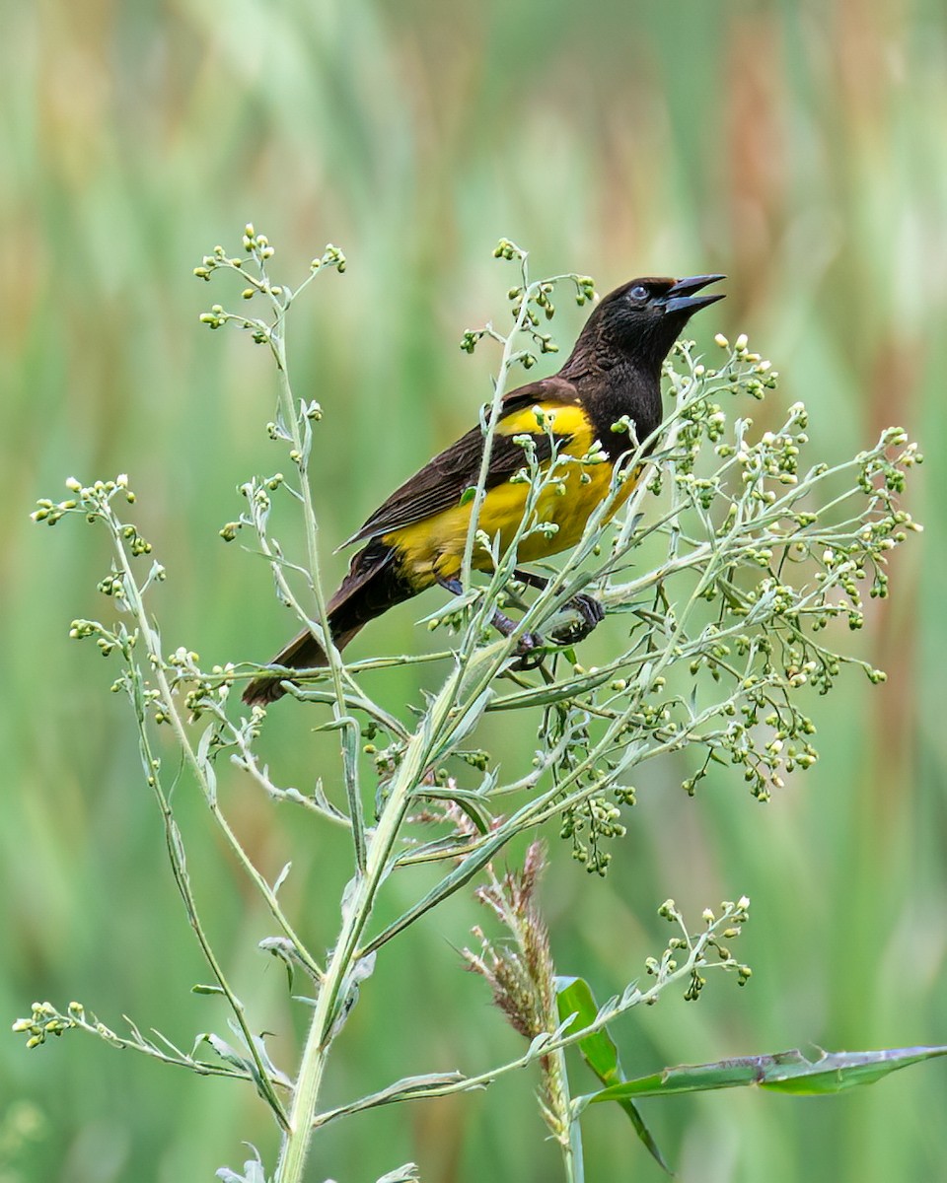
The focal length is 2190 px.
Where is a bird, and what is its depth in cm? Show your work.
Location: (452, 473)
Endpoints: (247, 700), (722, 278)
Size in pixels = √((722 - 247)² + (700 - 278)²) = 635 px
True size ≈ 24.6 cm
Distance from the camera = focal length × true size / size in pixels = 2190 × 24.6 / 635 = 84.8 cm
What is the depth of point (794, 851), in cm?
111.7
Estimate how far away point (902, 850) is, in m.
1.120
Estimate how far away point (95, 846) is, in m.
1.149
